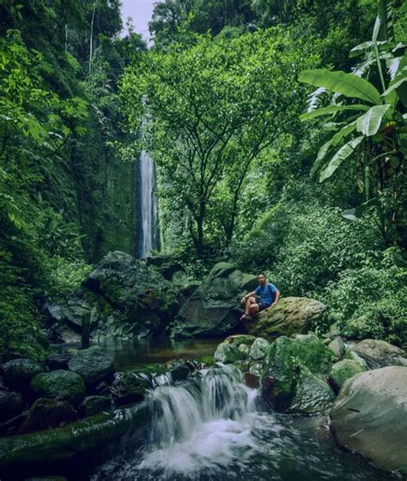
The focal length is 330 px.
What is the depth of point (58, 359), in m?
4.766
